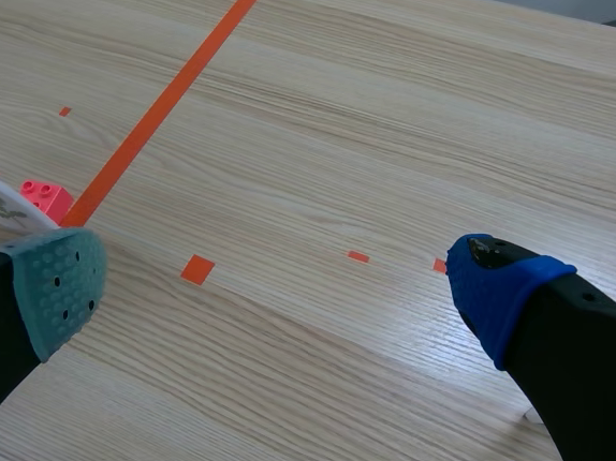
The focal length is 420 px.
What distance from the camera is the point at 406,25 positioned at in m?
0.428

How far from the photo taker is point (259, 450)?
257 millimetres

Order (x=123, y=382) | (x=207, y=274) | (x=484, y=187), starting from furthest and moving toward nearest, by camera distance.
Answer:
(x=484, y=187), (x=207, y=274), (x=123, y=382)

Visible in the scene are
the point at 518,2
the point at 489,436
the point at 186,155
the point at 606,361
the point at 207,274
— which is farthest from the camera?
the point at 518,2

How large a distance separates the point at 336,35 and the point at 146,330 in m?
0.330

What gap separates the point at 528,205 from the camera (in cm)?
32.9

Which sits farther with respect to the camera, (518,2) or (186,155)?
(518,2)

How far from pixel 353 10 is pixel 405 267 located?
29.3 cm

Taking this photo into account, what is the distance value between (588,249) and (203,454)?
12.12 inches

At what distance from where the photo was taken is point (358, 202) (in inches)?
13.19

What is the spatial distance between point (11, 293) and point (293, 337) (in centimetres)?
22.2

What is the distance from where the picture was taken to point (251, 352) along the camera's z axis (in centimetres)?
28.4

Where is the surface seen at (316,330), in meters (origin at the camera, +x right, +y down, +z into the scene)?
(0.006, 0.069, 0.290)

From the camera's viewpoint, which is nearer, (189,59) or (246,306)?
(246,306)

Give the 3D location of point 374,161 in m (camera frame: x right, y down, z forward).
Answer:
(0.055, -0.058, 0.352)

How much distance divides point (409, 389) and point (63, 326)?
229 millimetres

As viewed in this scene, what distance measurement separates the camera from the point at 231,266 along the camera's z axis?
1.029 feet

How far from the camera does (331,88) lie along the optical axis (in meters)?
0.392

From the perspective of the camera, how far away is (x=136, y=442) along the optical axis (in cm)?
26.2

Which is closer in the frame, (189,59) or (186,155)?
(186,155)

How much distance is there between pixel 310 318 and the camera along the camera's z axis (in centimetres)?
29.3

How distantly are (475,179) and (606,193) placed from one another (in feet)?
0.345

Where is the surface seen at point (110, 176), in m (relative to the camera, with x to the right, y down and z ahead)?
(-0.167, -0.046, 0.355)
